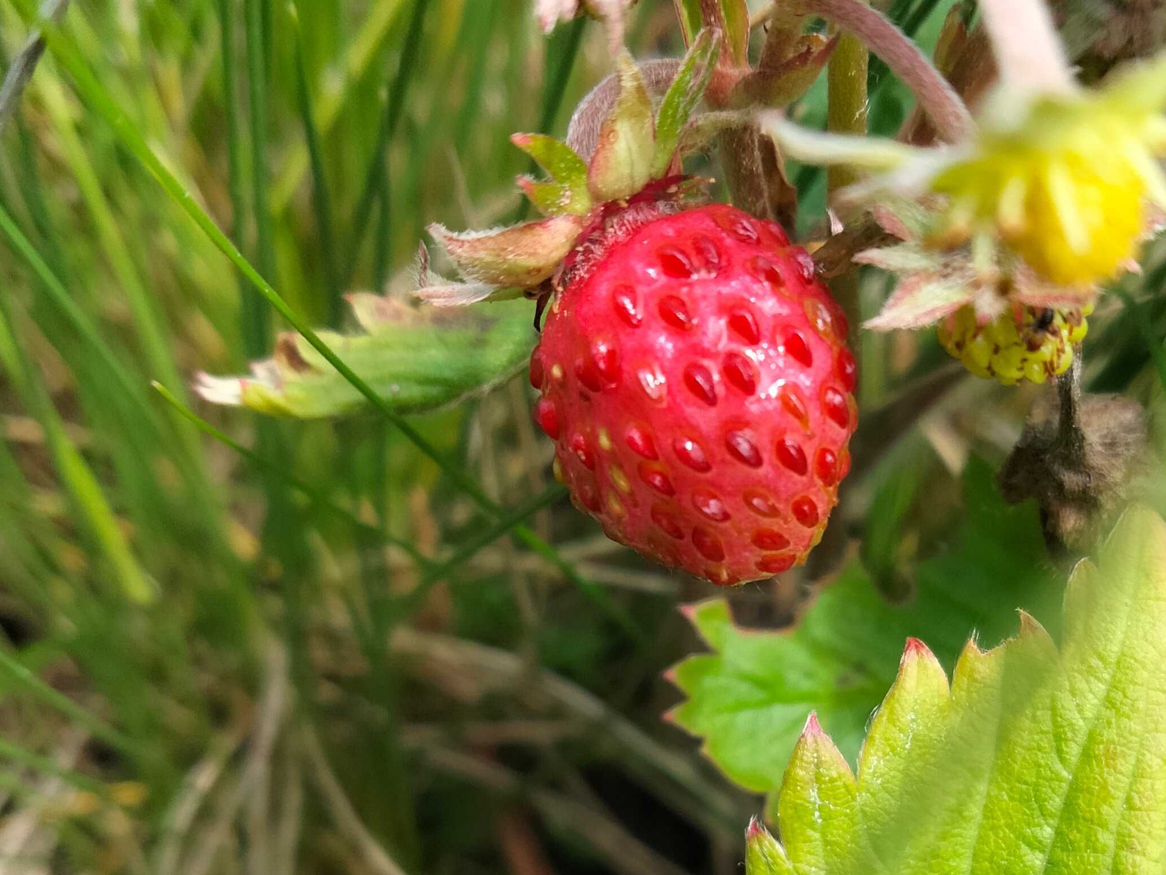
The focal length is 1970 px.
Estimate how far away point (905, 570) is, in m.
0.11
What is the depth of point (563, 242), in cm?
7.9
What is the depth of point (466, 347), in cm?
8.9
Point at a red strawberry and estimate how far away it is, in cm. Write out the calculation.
Position in the image: (695, 389)
Endpoints: (638, 200), (756, 573)
Apparent size = sqrt((756 - 638)^2 + (573 - 200)^2) = 391 px
Real size ≈ 1.5 cm
Depth = focal length * real size / apparent size = 1970 * 1.5 / 391 = 7.6 cm
